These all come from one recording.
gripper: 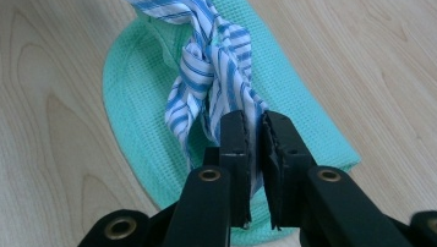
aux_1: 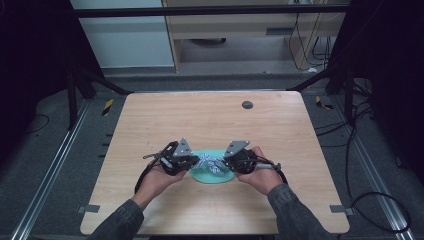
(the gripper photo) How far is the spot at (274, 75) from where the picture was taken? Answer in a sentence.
It's roughly 172 mm from the lens.
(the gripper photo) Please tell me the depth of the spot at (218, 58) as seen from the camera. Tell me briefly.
About 92 mm from the camera.
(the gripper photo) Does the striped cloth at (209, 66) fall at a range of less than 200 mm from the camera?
yes
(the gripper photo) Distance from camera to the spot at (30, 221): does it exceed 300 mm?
no
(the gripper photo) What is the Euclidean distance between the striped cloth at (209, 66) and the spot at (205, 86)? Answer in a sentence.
That's roughly 8 mm.
